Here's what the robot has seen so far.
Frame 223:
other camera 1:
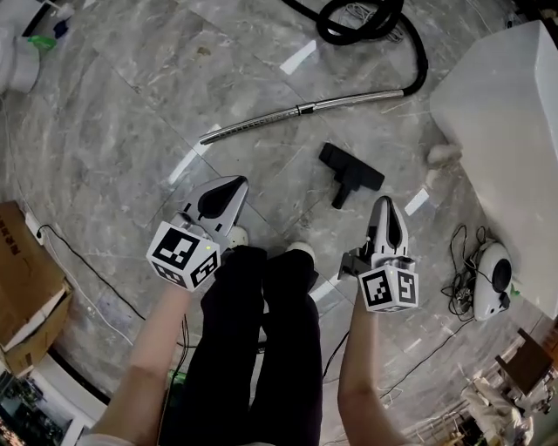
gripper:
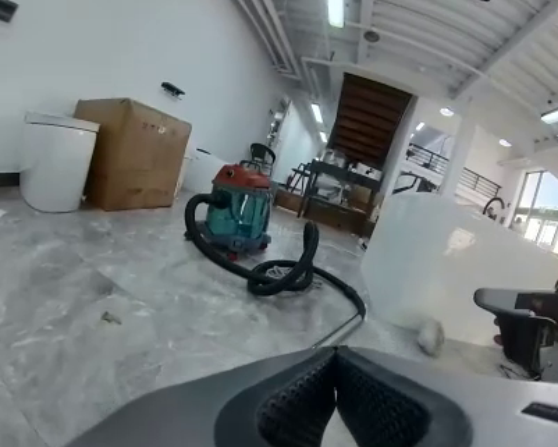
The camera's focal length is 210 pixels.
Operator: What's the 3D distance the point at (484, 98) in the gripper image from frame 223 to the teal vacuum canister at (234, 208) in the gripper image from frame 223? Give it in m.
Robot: 4.11 meters
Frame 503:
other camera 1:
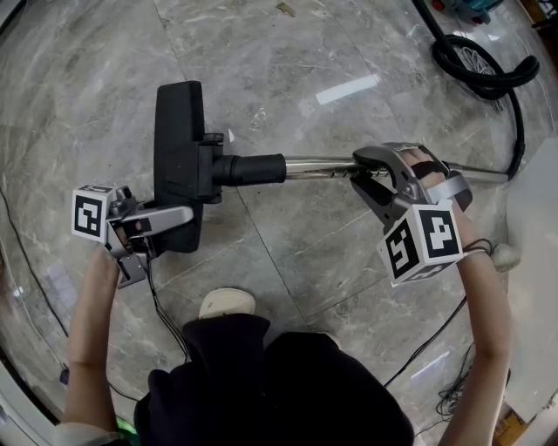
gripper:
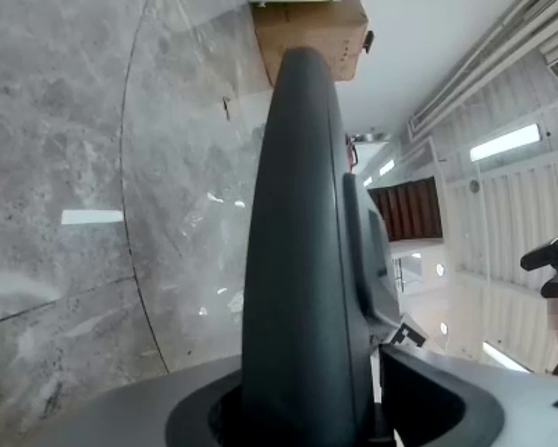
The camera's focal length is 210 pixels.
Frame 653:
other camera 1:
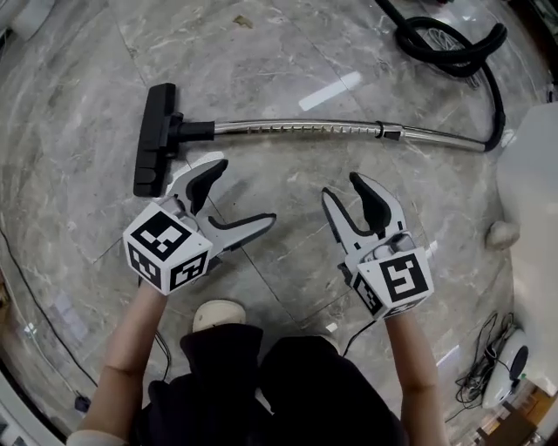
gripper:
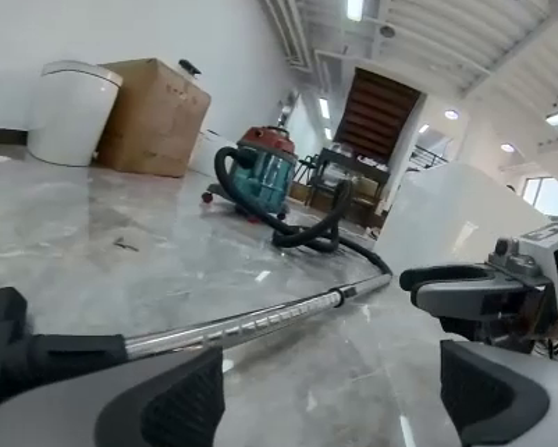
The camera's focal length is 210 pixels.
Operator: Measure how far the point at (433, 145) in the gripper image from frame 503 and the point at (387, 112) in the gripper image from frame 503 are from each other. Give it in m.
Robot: 1.10 meters
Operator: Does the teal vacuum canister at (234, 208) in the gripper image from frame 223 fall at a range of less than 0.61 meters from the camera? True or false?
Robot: false
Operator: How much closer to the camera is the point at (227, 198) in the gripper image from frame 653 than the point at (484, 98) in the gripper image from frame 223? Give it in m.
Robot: 1.10 meters
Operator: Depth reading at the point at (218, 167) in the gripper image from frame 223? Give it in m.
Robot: 2.57 meters
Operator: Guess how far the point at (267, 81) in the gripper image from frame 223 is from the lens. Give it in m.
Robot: 3.76 meters
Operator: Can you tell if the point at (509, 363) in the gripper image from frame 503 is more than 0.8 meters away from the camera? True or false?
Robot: true
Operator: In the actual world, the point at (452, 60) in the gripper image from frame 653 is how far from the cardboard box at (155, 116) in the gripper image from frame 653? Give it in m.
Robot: 3.74 meters
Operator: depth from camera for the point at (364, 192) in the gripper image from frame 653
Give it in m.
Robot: 3.18 meters
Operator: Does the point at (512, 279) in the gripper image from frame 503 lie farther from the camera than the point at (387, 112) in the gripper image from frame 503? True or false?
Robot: false
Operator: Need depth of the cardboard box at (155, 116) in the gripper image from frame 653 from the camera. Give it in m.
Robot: 1.16 meters
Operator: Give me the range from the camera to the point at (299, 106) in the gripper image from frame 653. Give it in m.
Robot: 5.05 meters
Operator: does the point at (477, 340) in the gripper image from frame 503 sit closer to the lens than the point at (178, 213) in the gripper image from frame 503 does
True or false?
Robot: false
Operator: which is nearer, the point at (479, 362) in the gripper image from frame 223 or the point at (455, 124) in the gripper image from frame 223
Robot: the point at (479, 362) in the gripper image from frame 223
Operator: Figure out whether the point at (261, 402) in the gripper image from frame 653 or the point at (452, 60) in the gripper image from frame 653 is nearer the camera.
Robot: the point at (261, 402) in the gripper image from frame 653
